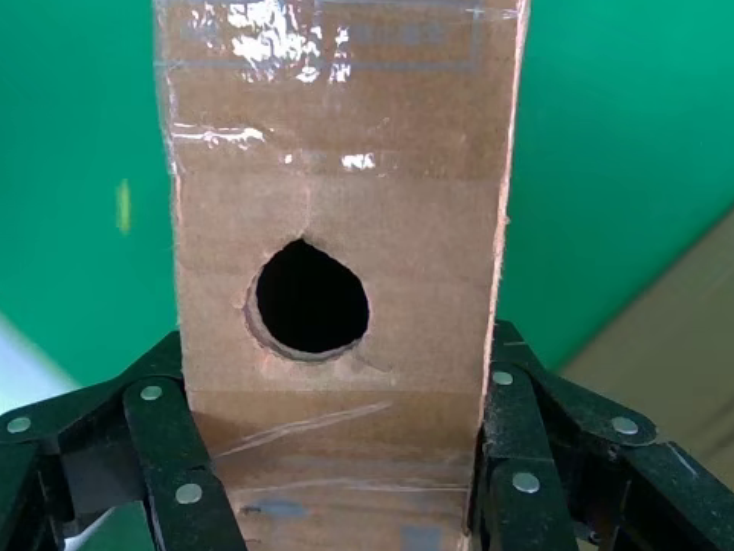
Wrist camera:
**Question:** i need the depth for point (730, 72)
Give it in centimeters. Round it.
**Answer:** 36cm

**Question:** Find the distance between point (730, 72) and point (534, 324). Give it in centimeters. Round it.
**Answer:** 17cm

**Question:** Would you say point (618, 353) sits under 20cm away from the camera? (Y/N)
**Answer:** N

